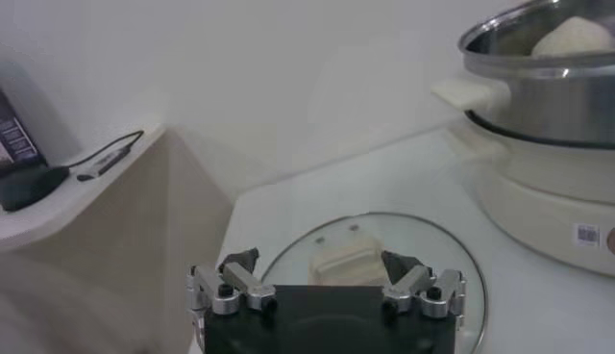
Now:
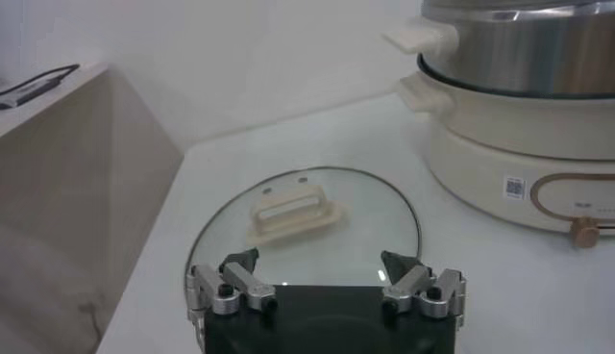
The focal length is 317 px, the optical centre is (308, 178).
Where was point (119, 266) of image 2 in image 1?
[173, 312]
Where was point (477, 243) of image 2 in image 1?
[550, 294]
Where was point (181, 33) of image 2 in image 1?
[230, 94]
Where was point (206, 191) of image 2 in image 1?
[259, 242]
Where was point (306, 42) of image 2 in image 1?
[345, 92]
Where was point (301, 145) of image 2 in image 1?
[347, 191]
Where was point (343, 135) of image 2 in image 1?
[389, 178]
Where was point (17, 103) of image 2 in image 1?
[99, 173]
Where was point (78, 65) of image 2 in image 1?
[142, 132]
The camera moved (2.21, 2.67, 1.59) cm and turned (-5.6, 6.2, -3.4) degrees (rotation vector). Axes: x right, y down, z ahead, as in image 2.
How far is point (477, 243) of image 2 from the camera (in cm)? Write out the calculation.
In image 1: (550, 294)
Lens distortion: small
With the camera's turn undone = (550, 294) rotated by (5.6, -6.2, 3.4) degrees = (488, 265)
Disparity in y = 265 - 243 = 22 px
Pixels from centre = 265 - 178 = 87 px
Depth = (focal length × move down - pixels from centre × move ahead) / disparity = (317 × 2.67 - 87 × 1.59) / 22 = (846.39 - 138.33) / 22 = 708.06 / 22 = 32.2 cm
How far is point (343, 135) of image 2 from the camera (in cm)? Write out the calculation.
In image 1: (389, 178)
Lens distortion: small
With the camera's turn undone = (389, 178) rotated by (5.6, -6.2, 3.4) degrees = (354, 151)
Disparity in y = 151 - 135 = 16 px
Pixels from centre = 151 - 178 = -27 px
Depth = (focal length × move down - pixels from centre × move ahead) / disparity = (317 × 2.67 - (-27) × 1.59) / 16 = (846.39 - (-42.93)) / 16 = 889.32 / 16 = 55.6 cm
